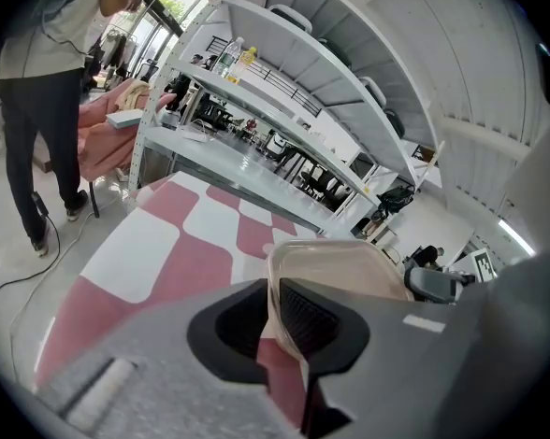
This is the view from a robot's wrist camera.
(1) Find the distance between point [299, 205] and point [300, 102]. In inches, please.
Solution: 293.4 in
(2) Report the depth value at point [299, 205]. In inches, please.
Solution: 43.2 in
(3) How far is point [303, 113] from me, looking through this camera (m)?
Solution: 6.011 m
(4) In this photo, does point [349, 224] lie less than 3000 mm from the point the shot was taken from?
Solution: yep
